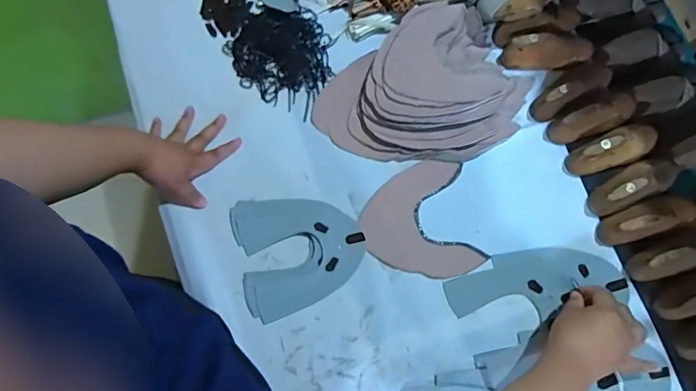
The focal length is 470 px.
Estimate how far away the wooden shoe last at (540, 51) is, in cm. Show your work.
Edge pixels: (502, 51), (594, 51)
True span: about 13.7 cm
Span in the image = 594 - 502 = 92 px
Depth = focal length * true span / span in the image = 470 * 13.7 / 92 = 70.0 cm
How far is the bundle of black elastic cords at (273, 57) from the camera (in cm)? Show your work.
Edge pixels: (244, 22), (333, 76)
True span: about 16.1 cm
Span in the image = sqrt((333 - 244)^2 + (76 - 22)^2) = 104 px
Depth = focal length * true span / span in the image = 470 * 16.1 / 104 = 72.8 cm
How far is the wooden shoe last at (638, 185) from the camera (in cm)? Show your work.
Edge pixels: (585, 208), (679, 167)
True span: about 14.2 cm
Span in the image = sqrt((679 - 585)^2 + (208 - 167)^2) = 103 px
Depth = focal length * true span / span in the image = 470 * 14.2 / 103 = 64.8 cm
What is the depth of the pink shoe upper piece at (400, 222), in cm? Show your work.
Edge pixels: (416, 163), (450, 278)
True span: about 17.0 cm
Span in the image = sqrt((450 - 416)^2 + (278 - 163)^2) = 120 px
Depth = focal length * true span / span in the image = 470 * 17.0 / 120 = 66.6 cm
